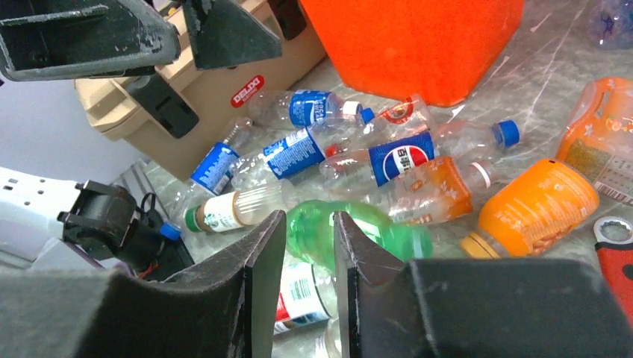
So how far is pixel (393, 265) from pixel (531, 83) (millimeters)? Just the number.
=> 467
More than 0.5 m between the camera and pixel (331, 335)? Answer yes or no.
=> No
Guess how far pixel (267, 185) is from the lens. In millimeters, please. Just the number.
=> 451
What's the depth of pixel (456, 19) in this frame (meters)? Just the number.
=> 0.365
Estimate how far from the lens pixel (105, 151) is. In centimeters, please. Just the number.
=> 69.1
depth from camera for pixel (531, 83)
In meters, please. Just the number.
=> 0.436
